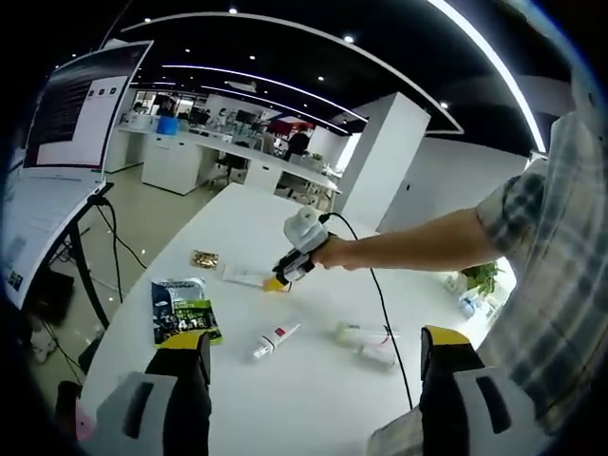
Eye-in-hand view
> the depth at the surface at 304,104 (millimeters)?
~4880 mm
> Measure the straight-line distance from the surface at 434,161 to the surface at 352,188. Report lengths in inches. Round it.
~68 in
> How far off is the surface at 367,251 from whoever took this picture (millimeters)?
~340 mm
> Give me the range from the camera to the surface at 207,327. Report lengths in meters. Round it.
~0.28 m
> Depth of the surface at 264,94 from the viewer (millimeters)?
~4636 mm
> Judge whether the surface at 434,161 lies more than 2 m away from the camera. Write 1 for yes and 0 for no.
1
